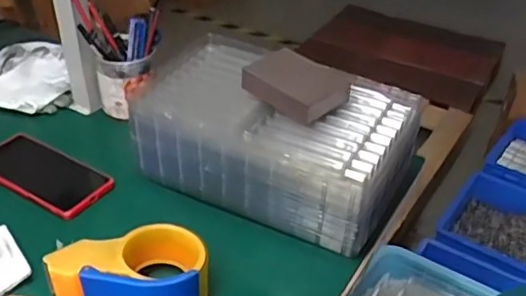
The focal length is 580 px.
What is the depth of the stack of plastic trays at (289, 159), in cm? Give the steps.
Edges: (135, 97), (400, 185)
Physical size ≈ 31.9 cm
Apparent size = √((400 - 135)² + (185 - 97)²) = 279 px
Depth = focal length × physical size / apparent size = 580 × 31.9 / 279 = 66.3 cm
